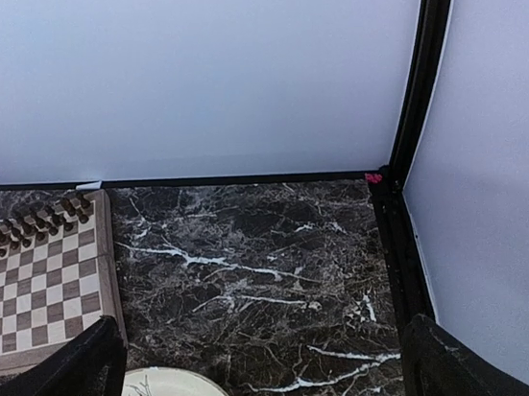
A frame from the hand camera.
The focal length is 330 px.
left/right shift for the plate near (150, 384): Left by 131 millimeters.
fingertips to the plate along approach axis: 116 millimeters.
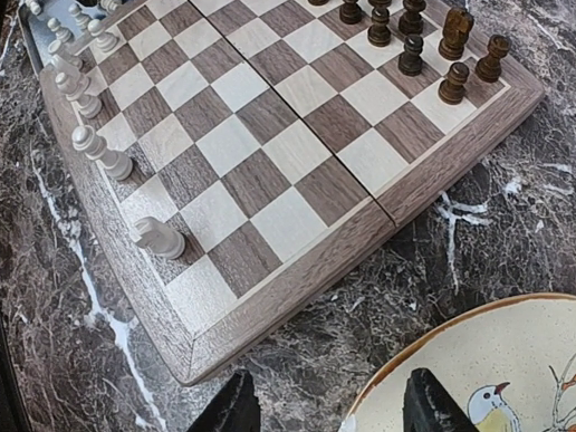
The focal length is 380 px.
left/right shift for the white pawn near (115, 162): Left by 128 millimeters.
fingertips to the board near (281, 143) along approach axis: 145 millimeters.
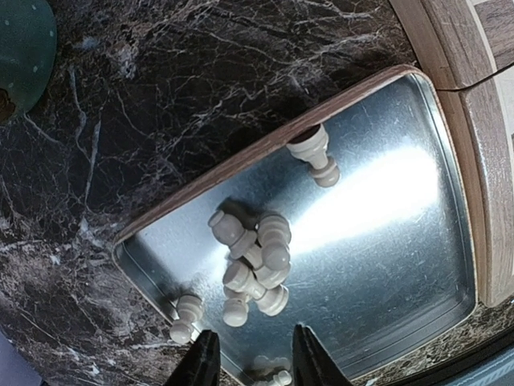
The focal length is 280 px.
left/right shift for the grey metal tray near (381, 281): Right by 71 millimeters.
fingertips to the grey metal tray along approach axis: 45 millimeters.
